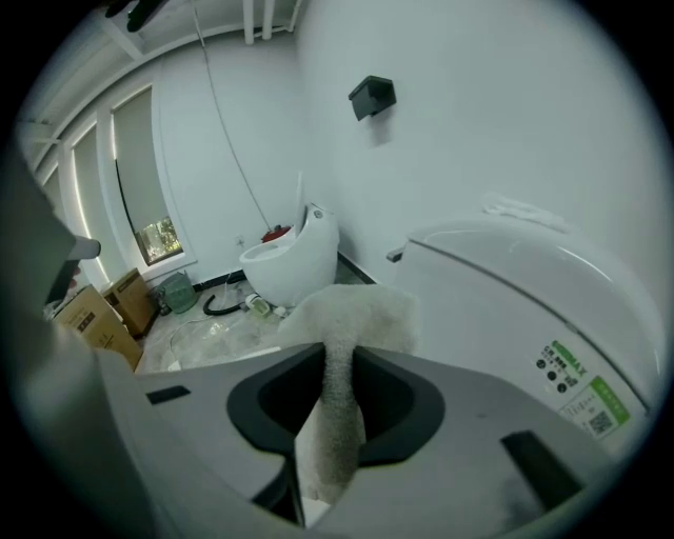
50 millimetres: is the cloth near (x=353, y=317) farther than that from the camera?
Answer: Yes
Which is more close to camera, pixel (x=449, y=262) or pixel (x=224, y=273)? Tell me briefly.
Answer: That would be pixel (x=449, y=262).
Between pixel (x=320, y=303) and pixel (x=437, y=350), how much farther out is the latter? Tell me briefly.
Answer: Pixel (x=437, y=350) sits 78 millimetres further back.
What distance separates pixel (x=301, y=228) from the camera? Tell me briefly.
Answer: Approximately 869 millimetres.
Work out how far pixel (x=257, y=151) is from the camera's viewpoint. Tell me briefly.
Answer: I'd estimate 1246 millimetres.
